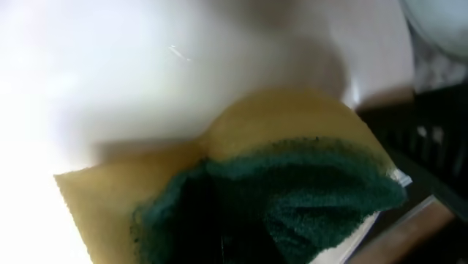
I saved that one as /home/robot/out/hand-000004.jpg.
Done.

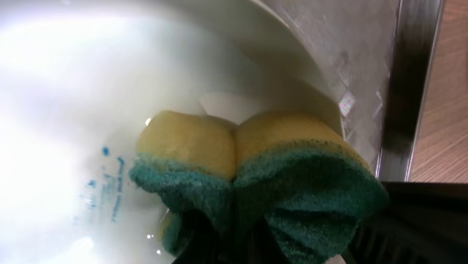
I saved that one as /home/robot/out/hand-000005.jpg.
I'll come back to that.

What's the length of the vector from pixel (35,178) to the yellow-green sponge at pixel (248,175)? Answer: The 3D distance between pixel (35,178) and the yellow-green sponge at pixel (248,175) comes to 7.0 cm.
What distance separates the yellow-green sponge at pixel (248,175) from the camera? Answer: Seen from the camera, the yellow-green sponge at pixel (248,175) lies at a depth of 8.0 cm.
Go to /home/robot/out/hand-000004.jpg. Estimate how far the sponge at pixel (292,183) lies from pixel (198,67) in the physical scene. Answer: The sponge at pixel (292,183) lies at a distance from pixel (198,67) of about 5.2 cm.
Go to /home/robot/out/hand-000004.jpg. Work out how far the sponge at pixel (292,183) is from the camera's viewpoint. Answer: Relative to the camera, the sponge at pixel (292,183) sits at a depth of 8.7 cm.
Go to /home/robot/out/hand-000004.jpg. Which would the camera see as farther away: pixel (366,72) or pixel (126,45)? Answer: Between pixel (366,72) and pixel (126,45), the object deeper in the scene is pixel (366,72).
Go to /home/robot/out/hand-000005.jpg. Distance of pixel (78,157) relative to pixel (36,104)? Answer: The actual distance between pixel (36,104) and pixel (78,157) is close to 2.0 cm.
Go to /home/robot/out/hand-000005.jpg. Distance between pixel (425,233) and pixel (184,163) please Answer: Pixel (184,163) lies at a distance from pixel (425,233) of about 8.0 cm.
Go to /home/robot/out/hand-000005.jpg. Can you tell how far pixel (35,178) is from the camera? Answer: The depth of pixel (35,178) is 7.7 cm.
